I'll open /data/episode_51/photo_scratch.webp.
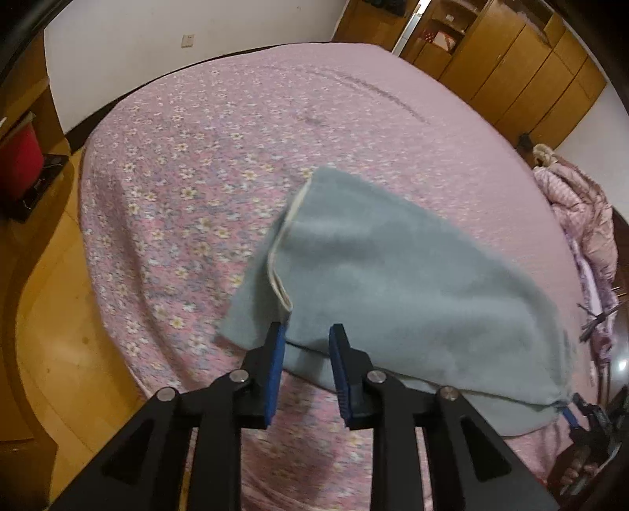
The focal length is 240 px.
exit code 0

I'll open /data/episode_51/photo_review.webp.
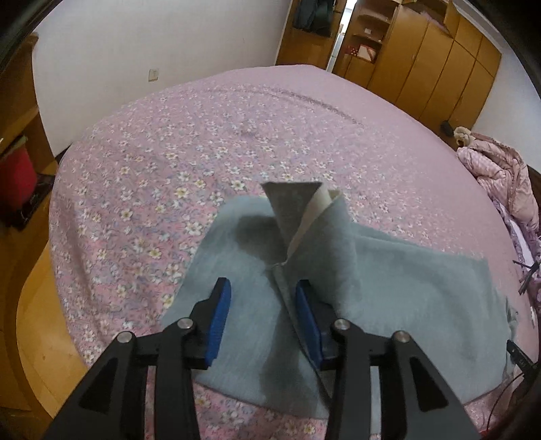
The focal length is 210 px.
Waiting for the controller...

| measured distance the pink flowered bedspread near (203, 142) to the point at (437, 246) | 33.9 cm |
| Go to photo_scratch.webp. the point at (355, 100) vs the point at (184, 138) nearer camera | the point at (184, 138) |
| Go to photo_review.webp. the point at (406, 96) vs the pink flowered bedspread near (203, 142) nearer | the pink flowered bedspread near (203, 142) |
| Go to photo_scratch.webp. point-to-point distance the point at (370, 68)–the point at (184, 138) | 62.4 cm |
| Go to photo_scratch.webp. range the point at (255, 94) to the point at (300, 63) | 22.3 cm |
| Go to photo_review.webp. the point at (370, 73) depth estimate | 202.3 cm |
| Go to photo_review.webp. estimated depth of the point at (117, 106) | 94.8 cm |
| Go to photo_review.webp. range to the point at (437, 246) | 21.5 cm |
